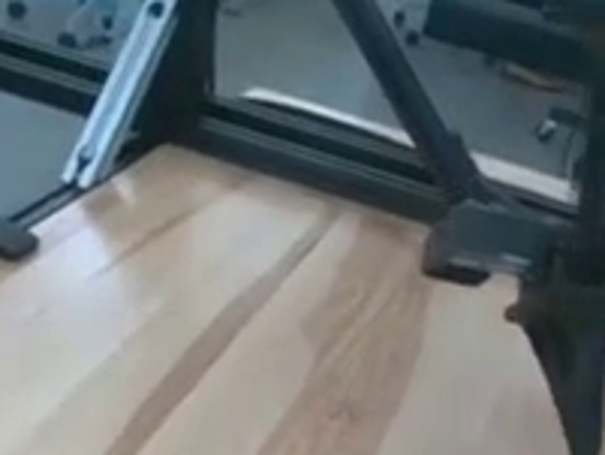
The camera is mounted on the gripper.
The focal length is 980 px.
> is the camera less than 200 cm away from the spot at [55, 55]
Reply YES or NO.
YES
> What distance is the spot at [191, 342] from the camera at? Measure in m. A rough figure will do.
0.49
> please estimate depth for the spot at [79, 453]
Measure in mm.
395
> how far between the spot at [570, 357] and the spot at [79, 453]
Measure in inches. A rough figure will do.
8
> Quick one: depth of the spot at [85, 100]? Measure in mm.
733
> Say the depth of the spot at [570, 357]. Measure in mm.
393
